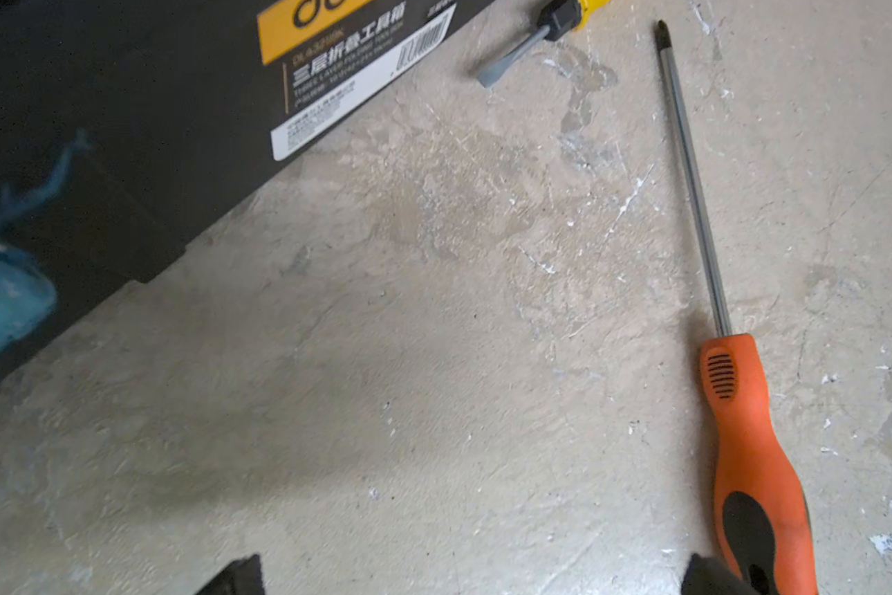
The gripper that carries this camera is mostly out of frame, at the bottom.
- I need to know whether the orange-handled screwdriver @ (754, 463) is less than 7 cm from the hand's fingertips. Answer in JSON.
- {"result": false}
